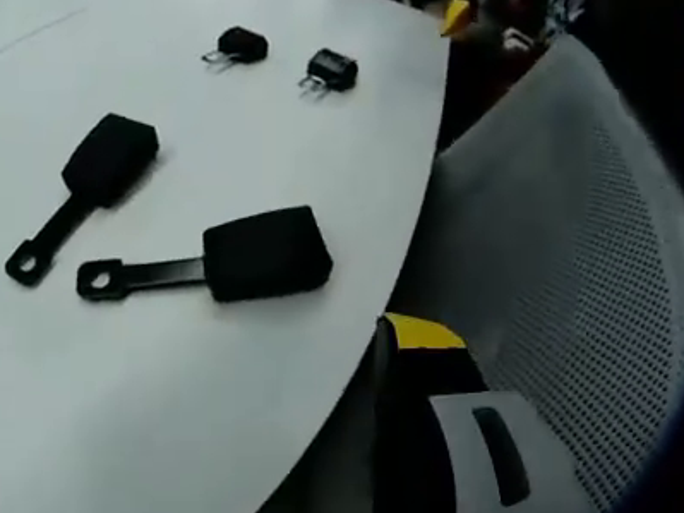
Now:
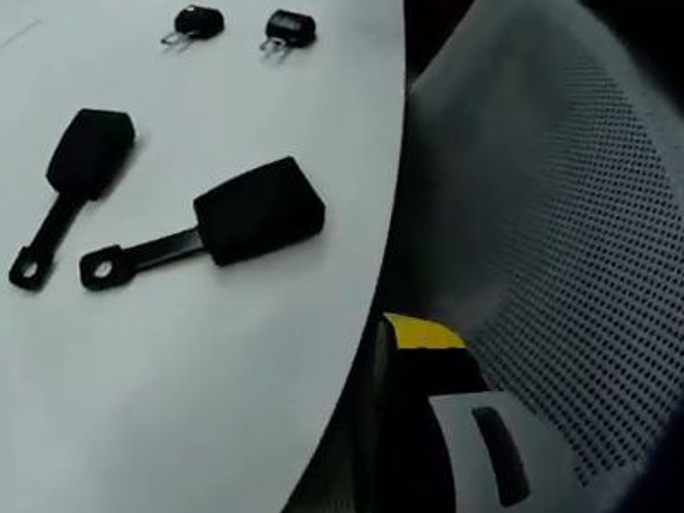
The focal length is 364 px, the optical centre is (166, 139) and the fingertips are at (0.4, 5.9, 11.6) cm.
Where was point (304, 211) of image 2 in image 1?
[310, 266]
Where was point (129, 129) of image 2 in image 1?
[153, 142]
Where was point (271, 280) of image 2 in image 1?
[268, 322]
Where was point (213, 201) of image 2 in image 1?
[223, 236]
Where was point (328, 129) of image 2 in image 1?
[351, 182]
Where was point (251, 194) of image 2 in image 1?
[261, 238]
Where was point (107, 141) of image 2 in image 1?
[128, 150]
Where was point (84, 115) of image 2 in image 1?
[111, 120]
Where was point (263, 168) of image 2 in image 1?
[278, 213]
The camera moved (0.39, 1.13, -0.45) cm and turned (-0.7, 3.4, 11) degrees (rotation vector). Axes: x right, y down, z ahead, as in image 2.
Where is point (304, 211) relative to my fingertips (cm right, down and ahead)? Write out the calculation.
Same point in image 1: (310, 266)
Lens distortion: too large to triangulate
Depth ≈ 21.0 cm
Right of the camera ≈ 8.5 cm
Down from the camera ≈ 4.5 cm
From the fingertips = (right, down, depth) − fingertips = (8.5, 4.5, 21.0) − (0.4, 5.9, 11.6) = (8.1, -1.4, 9.4) cm
Between the fingers? no
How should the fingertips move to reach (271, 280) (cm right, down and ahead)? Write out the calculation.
Same point in image 1: (268, 322)
Lens distortion: too large to triangulate
Depth ≈ 20.6 cm
Right of the camera ≈ 6.5 cm
Down from the camera ≈ 8.7 cm
From the fingertips = (right, down, depth) − fingertips = (6.5, 8.7, 20.6) − (0.4, 5.9, 11.6) = (6.1, 2.8, 9.0) cm
Between the fingers? no
